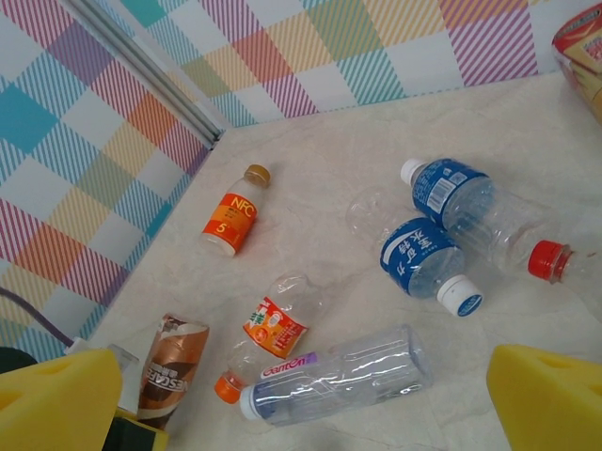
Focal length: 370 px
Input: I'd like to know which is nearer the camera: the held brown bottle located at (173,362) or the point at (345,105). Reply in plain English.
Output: Between the held brown bottle located at (173,362) and the point at (345,105), the lens is nearest to the held brown bottle located at (173,362).
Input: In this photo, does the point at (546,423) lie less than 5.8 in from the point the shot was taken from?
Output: yes
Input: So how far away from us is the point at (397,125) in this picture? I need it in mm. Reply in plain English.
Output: The estimated depth of the point at (397,125) from the camera is 526 mm.
